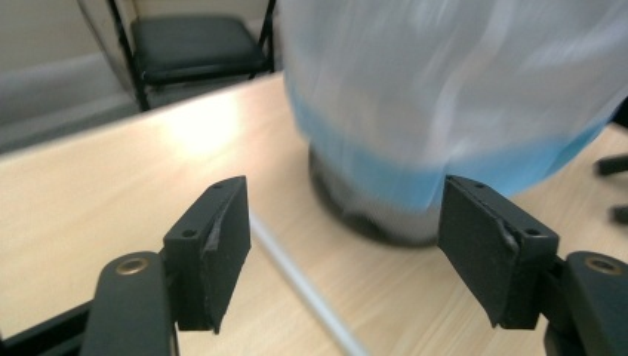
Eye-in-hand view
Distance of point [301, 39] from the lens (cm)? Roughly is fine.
about 17 centimetres
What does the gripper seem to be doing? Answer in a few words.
reaching toward a plastic-covered object
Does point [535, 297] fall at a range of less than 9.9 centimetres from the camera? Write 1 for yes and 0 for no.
1
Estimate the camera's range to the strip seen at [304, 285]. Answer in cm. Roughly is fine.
about 26 centimetres
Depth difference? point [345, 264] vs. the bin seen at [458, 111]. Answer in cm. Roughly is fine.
about 14 centimetres
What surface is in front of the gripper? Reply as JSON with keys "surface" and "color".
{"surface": "wood-look tabletop", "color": "light tan"}
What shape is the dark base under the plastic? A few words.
round, like a disc
